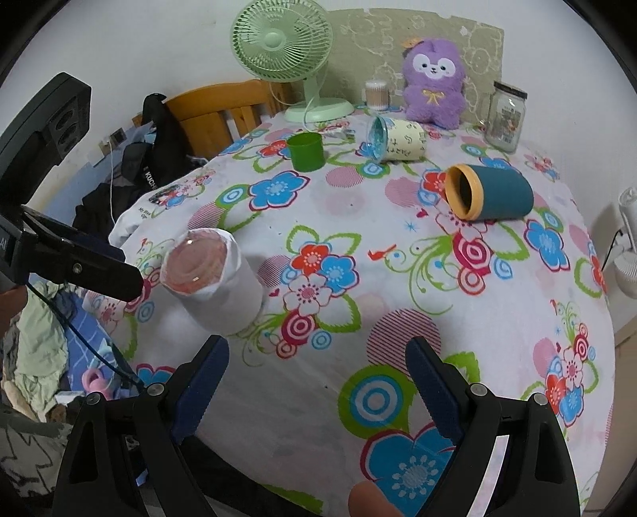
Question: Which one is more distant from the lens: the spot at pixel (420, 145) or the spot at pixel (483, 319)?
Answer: the spot at pixel (420, 145)

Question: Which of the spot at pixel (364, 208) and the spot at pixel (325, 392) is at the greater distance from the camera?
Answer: the spot at pixel (364, 208)

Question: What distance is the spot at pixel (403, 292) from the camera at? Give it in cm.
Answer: approx. 19.9 cm

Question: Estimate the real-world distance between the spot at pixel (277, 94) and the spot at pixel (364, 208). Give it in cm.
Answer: approx. 54.2 cm

